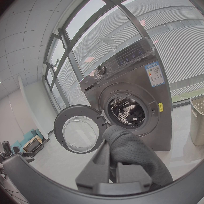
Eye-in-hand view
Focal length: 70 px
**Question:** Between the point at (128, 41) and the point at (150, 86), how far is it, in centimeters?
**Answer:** ~103.1 centimeters

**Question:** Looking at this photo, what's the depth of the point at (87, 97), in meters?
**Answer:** ~0.612 meters

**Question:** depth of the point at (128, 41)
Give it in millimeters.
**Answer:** ~805 millimeters

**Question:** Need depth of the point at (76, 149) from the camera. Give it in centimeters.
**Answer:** ~47.4 centimeters

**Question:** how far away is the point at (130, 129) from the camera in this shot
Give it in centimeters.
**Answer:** ~48.8 centimeters

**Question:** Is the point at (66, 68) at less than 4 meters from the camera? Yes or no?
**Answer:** yes

